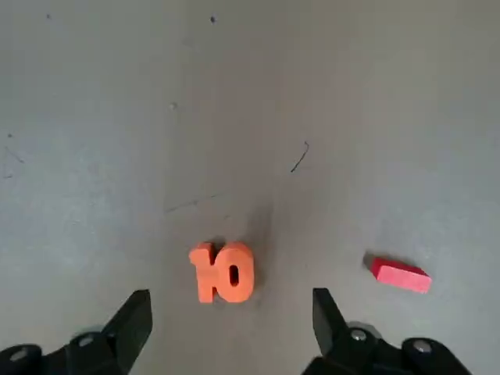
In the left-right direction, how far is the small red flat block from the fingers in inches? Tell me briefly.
Roughly 3.9 inches right for the small red flat block.

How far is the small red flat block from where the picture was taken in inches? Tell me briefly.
7.2 inches from the camera.

